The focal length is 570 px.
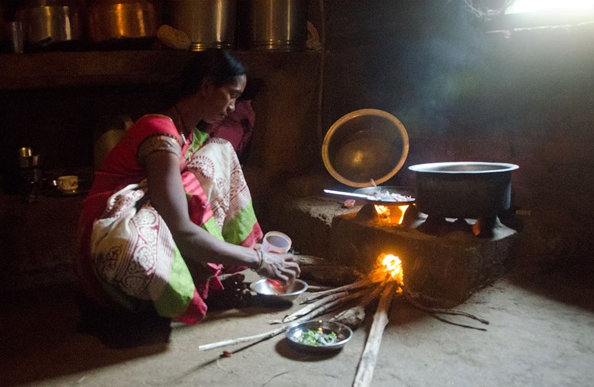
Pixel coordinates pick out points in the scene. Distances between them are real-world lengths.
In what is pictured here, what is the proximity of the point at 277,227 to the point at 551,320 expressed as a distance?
2054 mm

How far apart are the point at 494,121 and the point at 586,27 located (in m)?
0.75

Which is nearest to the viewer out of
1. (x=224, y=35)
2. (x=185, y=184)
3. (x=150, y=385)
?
(x=150, y=385)

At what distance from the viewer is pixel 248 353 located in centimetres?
231

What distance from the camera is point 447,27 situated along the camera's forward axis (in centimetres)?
383

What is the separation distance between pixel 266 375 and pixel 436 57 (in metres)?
2.66

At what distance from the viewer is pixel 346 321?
2.49 m

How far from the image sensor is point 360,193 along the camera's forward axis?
3385 millimetres

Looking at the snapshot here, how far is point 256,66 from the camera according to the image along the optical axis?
407cm

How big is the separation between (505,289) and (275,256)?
1258 millimetres

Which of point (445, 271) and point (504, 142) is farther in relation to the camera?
point (504, 142)

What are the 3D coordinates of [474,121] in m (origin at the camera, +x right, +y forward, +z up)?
(1.18, 3.76, 0.47)

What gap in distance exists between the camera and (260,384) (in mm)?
2053

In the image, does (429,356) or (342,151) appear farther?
(342,151)

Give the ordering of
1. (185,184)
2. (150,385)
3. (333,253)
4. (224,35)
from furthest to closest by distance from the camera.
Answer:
(224,35), (333,253), (185,184), (150,385)

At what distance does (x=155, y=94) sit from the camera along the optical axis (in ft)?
15.0

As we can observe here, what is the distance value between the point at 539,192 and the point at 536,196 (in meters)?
0.03

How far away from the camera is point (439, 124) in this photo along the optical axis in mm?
3973

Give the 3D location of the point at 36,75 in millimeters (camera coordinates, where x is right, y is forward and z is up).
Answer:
(-1601, 3488, 725)

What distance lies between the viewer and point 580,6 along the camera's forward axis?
10.4 feet

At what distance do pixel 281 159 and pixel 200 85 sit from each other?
185 centimetres

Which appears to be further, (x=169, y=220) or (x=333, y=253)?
(x=333, y=253)

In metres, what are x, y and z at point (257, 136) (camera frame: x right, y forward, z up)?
(-0.31, 4.36, 0.44)
